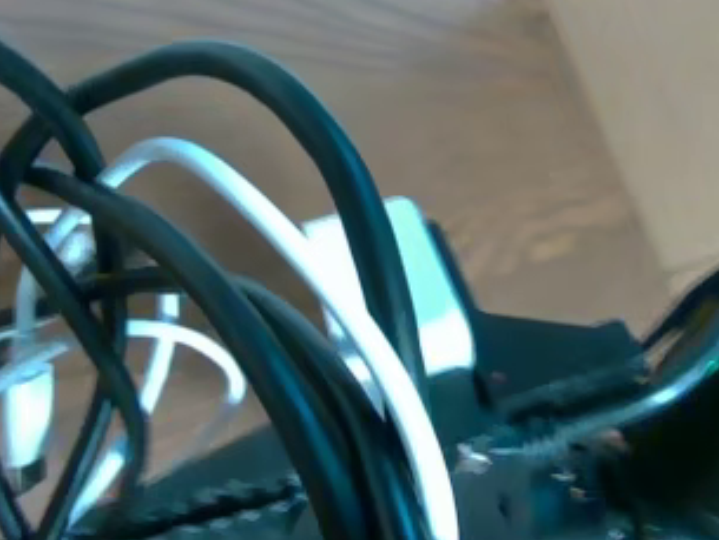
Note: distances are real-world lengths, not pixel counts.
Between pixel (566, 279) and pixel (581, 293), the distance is 2.2 cm.
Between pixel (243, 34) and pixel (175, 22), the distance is 5.5 cm.
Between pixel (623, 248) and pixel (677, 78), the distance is 20.0 cm.
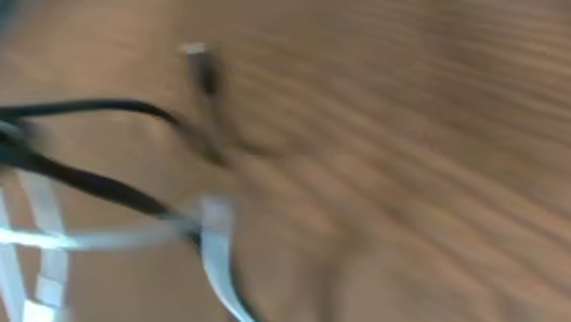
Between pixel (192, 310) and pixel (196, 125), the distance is 12.1 cm.
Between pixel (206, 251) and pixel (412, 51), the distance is 15.4 cm.
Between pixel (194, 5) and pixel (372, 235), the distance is 25.9 cm.
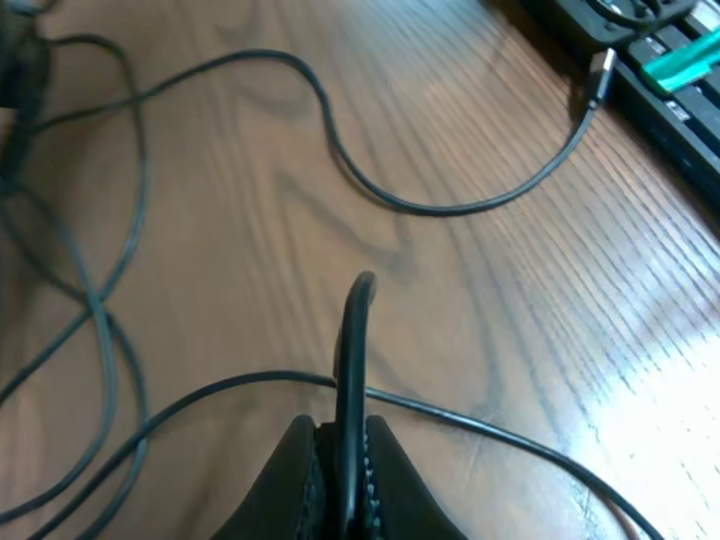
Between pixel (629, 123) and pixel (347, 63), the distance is 18.9 cm.
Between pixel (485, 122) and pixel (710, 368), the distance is 18.2 cm.
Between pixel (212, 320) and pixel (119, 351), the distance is 6.0 cm.
